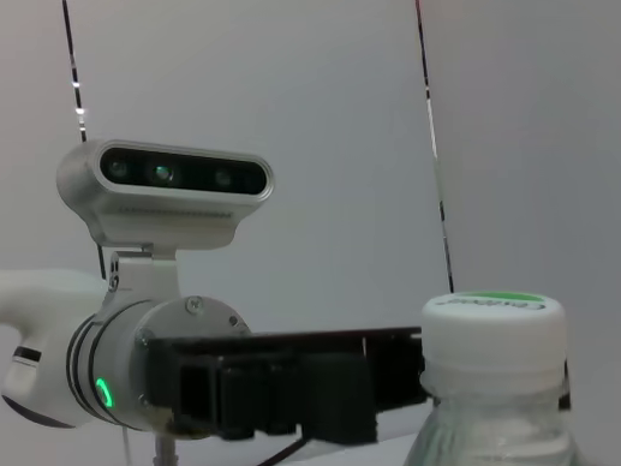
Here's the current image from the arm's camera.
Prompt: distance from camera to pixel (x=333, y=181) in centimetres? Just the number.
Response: 87

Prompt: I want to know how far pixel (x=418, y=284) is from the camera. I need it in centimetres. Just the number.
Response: 90

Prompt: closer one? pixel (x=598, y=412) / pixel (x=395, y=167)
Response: pixel (x=598, y=412)

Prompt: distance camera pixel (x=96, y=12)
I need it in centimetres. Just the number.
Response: 78

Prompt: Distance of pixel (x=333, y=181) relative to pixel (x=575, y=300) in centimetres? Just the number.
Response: 31

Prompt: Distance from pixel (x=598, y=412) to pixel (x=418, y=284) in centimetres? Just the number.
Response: 28

